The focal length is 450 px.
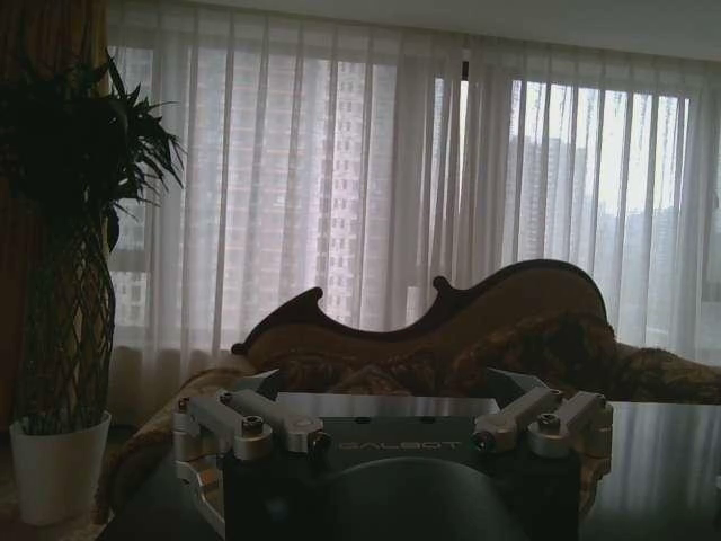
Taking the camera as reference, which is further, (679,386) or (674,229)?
(674,229)

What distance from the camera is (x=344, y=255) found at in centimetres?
249.4

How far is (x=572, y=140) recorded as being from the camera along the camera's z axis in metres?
2.64

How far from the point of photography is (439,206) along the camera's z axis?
2.55m

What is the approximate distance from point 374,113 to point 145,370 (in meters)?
1.89

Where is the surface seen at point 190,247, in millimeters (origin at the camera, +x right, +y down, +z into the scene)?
(-919, -159, 2397)

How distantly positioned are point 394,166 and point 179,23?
4.523 ft

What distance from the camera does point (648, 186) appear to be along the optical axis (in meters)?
2.68

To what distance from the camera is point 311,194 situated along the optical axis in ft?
8.07

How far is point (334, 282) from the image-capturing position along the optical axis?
8.176 ft

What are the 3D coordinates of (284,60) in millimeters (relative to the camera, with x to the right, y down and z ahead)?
(-419, -1185, 2418)

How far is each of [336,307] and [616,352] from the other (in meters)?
1.38

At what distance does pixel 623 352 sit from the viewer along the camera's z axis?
176.1 centimetres

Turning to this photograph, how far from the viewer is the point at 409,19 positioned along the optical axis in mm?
2250

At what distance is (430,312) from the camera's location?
1.98 metres

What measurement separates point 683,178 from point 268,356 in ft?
8.89

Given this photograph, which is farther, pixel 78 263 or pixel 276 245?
pixel 276 245

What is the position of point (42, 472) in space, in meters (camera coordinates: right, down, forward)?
(-1.134, 0.698, 1.570)

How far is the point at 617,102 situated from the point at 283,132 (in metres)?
2.00

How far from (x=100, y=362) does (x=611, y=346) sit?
6.631 ft

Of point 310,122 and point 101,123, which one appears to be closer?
point 101,123
